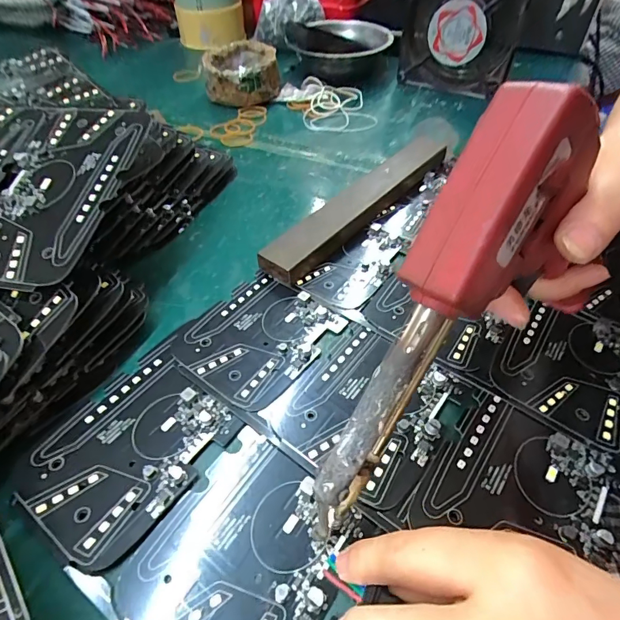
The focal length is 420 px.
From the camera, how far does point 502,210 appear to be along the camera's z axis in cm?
13.5

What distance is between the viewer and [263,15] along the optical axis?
22.02 inches

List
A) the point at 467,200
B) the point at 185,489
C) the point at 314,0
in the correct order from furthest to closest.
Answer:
the point at 314,0, the point at 185,489, the point at 467,200

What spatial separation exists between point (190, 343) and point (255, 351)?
40mm

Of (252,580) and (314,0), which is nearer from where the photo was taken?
(252,580)

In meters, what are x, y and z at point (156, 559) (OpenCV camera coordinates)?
(-0.065, 0.105, 0.177)

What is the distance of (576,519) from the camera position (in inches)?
7.29

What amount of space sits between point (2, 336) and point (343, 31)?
0.548 meters

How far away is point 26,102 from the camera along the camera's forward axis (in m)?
0.319

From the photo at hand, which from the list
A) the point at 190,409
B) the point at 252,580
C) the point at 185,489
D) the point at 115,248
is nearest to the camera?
the point at 252,580

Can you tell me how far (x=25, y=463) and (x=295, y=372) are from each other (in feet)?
0.461

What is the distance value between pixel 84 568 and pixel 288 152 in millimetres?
359

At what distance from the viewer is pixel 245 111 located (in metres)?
0.451

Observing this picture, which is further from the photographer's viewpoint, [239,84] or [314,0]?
[314,0]

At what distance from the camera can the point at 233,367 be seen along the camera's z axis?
0.785ft

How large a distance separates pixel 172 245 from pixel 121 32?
44.7 centimetres

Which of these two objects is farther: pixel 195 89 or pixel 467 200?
pixel 195 89

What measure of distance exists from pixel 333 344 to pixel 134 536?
13.7cm

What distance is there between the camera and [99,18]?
1.818 feet

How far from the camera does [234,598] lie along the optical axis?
6.64 inches

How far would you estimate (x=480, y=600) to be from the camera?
112 millimetres

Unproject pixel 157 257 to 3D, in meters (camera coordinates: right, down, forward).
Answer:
(-0.111, -0.038, 0.304)

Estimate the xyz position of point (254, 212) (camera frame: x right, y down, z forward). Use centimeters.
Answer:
(-4.6, -8.1, 34.9)
